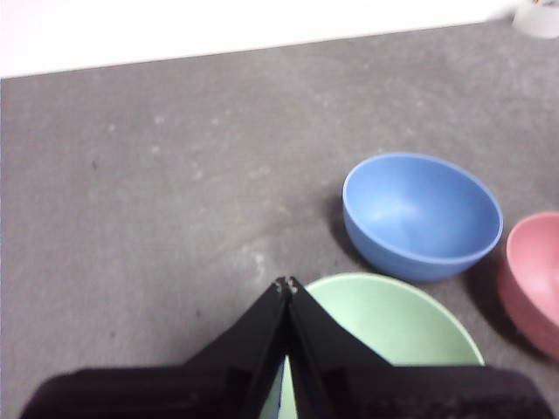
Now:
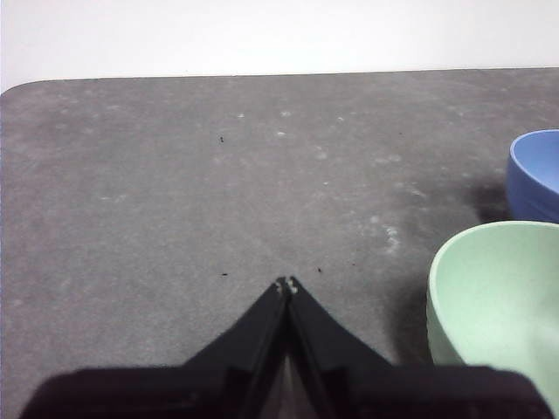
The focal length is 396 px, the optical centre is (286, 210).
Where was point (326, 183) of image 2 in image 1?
[202, 211]
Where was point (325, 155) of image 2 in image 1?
[201, 174]
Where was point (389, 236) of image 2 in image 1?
[257, 264]
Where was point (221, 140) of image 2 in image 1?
[94, 166]
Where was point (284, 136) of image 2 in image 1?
[159, 153]
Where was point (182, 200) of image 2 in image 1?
[62, 255]
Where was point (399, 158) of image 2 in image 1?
[269, 169]
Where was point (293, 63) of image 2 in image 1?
[162, 47]
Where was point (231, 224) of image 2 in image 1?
[114, 277]
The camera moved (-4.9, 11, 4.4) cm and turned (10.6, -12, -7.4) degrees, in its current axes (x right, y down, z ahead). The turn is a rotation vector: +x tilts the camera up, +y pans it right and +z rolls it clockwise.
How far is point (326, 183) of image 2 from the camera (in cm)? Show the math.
Same point in image 1: (202, 211)
Lens distortion: small
Without the rotation = (202, 211) rotated by (-10.6, 12, 7.4) degrees = (281, 279)
Disparity in y = 279 − 183 = 96 px
Pixels from centre = 279 − 210 = 69 px
Depth = (focal length × move down − pixels from centre × move ahead) ÷ disparity = (396 × 11 − 69 × 4.4) ÷ 96 = (4356 − 303.6) ÷ 96 = 4052.4 ÷ 96 = 42.2 cm
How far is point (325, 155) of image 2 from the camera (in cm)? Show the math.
Same point in image 1: (201, 174)
Lens distortion: small
Without the rotation = (201, 174) rotated by (-10.6, 12, 7.4) degrees = (286, 242)
Disparity in y = 242 − 155 = 87 px
Pixels from centre = 242 − 210 = 32 px
Depth = (focal length × move down − pixels from centre × move ahead) ÷ disparity = (396 × 11 − 32 × 4.4) ÷ 87 = (4356 − 140.8) ÷ 87 = 4215.2 ÷ 87 = 48.5 cm
